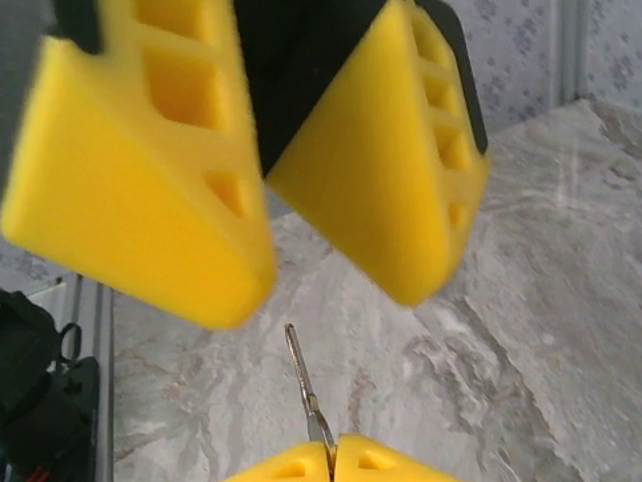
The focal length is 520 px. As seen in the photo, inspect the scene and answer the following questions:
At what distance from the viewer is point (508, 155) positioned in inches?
26.17

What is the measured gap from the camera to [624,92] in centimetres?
70.0

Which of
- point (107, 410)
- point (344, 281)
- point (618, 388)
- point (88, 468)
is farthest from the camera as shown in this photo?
point (344, 281)

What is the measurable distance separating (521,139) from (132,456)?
588mm

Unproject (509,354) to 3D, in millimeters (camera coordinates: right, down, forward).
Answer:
(149, 90, 406)

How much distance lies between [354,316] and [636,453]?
0.813ft

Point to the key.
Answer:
(311,398)

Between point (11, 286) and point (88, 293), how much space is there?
112 mm

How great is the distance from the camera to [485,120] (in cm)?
77.8

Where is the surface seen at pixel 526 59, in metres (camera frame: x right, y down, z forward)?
(0.295, -0.260, 0.753)

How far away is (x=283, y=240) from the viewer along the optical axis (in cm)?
63.3

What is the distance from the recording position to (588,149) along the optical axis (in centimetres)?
62.8

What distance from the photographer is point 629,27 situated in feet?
2.162

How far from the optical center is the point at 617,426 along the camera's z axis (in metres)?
0.334

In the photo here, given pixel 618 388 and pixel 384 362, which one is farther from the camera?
pixel 384 362

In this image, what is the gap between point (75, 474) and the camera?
0.405 metres

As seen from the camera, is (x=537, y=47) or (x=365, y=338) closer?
(x=365, y=338)

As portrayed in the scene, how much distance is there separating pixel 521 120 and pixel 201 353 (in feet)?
1.942
